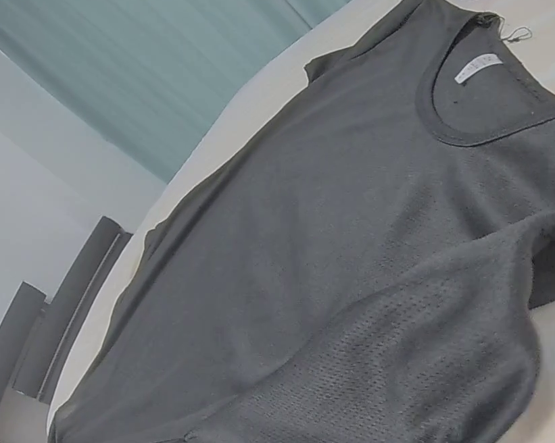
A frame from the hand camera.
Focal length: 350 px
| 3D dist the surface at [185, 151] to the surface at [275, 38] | 1059 millimeters |
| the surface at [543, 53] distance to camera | 163 millimeters |
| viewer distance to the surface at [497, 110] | 153 millimeters |
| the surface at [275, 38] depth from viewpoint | 1685 millimeters |
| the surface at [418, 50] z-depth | 277 millimeters |
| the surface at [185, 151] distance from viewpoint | 2470 millimeters |
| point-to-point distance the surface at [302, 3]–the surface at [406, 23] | 1391 millimeters |
